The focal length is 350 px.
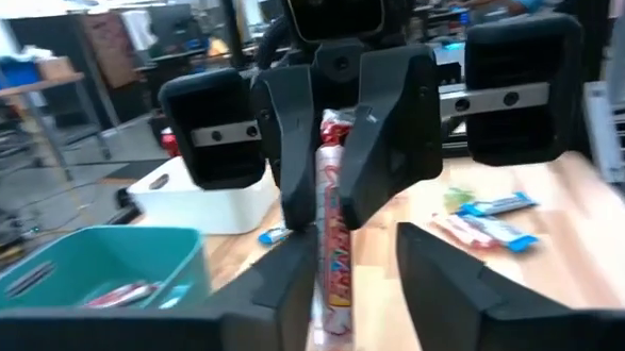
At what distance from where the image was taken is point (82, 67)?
4.043 m

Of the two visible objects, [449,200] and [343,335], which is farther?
[449,200]

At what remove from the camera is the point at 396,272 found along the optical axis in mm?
364

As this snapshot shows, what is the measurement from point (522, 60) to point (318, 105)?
9.1 cm

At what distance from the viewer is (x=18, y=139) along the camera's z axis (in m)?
3.905

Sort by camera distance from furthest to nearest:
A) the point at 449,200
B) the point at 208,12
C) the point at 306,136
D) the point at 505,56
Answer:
1. the point at 208,12
2. the point at 449,200
3. the point at 505,56
4. the point at 306,136

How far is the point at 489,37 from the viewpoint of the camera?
0.134 m

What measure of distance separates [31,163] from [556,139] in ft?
16.593

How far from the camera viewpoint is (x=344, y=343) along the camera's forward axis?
99 mm

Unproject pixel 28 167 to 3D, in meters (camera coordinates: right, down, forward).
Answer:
(-3.269, -0.091, 4.056)

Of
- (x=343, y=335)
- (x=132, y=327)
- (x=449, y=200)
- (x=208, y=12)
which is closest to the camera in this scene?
(x=132, y=327)

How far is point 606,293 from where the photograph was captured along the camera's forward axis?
0.943 feet

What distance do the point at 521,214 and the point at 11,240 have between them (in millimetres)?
3254

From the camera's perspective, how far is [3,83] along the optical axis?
10.269 ft

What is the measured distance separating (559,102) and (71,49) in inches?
194.07

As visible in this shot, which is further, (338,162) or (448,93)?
(448,93)

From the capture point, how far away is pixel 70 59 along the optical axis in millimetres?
3949

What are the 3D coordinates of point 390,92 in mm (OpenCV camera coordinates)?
(30, -32, 130)

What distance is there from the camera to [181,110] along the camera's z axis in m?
0.171

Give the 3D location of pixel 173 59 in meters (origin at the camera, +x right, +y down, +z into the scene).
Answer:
(-1.559, -1.305, 3.907)

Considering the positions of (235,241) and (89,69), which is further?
(89,69)

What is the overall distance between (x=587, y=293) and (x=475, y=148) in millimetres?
238

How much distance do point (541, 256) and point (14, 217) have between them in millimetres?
3659
